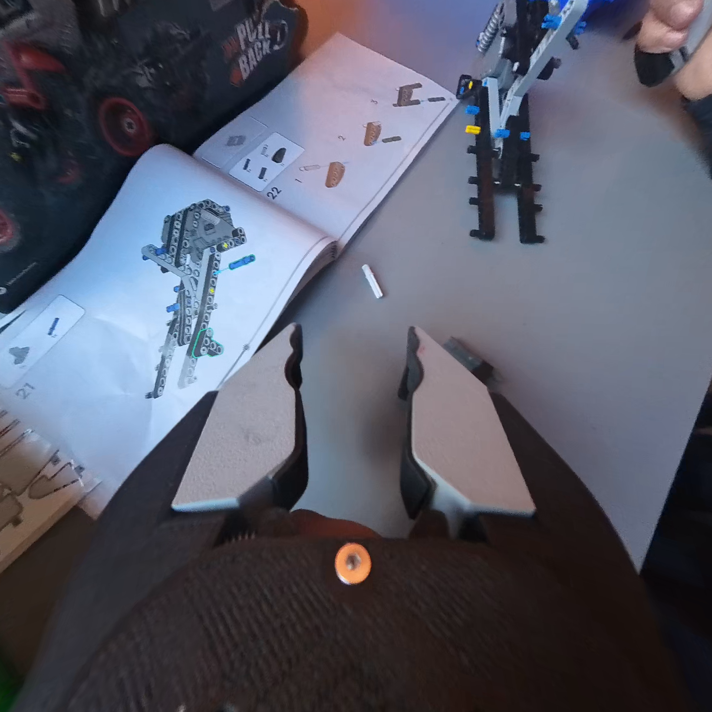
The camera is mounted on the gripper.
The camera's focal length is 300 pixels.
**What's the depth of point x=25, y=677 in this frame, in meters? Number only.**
0.127

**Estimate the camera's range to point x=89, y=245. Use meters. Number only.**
0.179

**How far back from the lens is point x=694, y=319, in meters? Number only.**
0.213

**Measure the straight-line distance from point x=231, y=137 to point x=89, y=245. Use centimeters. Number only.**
12.1

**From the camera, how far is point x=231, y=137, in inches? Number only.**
8.5

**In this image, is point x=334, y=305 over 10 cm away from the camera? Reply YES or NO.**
YES.

